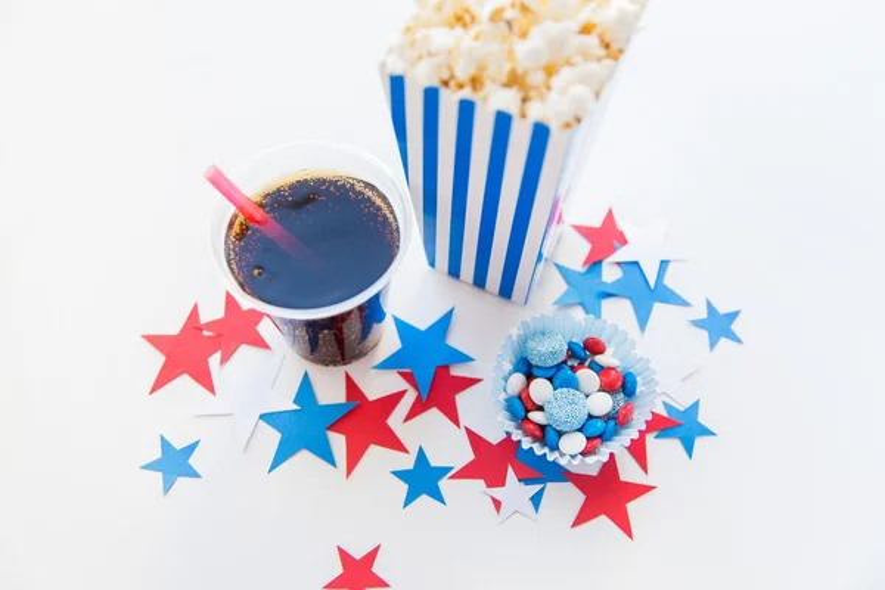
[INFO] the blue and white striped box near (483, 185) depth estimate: 42.2 centimetres.
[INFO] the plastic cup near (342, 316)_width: 9.0 centimetres.
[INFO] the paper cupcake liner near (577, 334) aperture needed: 7.7 centimetres.
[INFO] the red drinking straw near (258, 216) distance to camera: 42.9 centimetres.
